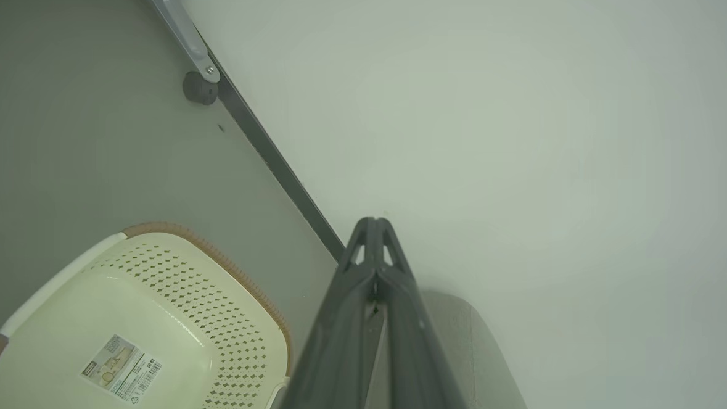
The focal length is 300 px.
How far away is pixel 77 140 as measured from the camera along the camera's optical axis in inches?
16.43

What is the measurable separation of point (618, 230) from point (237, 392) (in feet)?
2.55

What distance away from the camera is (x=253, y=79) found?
2.086 feet

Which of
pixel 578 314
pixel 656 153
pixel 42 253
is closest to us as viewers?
pixel 42 253

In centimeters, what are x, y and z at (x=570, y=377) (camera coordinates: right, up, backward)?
(64.8, -54.2, -87.8)

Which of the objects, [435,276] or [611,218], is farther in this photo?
[435,276]

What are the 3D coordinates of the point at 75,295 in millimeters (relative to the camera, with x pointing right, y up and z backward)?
(-353, -111, -354)

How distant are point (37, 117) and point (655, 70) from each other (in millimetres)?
900

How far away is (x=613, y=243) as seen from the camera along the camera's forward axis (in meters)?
0.62

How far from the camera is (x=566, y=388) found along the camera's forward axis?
914mm

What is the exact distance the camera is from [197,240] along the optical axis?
0.38 metres

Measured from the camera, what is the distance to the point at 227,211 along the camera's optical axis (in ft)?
1.98

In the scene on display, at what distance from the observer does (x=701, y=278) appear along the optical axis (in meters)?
0.60

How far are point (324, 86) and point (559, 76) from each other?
42.5 centimetres

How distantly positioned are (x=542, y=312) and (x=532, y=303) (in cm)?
4.7

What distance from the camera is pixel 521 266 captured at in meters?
0.72

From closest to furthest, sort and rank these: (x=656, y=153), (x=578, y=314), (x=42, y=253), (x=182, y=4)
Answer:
(x=42, y=253) < (x=656, y=153) < (x=182, y=4) < (x=578, y=314)

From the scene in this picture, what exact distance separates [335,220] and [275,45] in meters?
0.41

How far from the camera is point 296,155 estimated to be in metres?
0.71

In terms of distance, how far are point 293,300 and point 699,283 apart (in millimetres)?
901

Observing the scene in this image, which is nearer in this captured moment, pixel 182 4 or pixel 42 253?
pixel 42 253

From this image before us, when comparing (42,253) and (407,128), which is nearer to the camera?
(42,253)

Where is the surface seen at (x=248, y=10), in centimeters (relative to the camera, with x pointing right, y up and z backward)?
(-21.3, 36.1, -56.8)
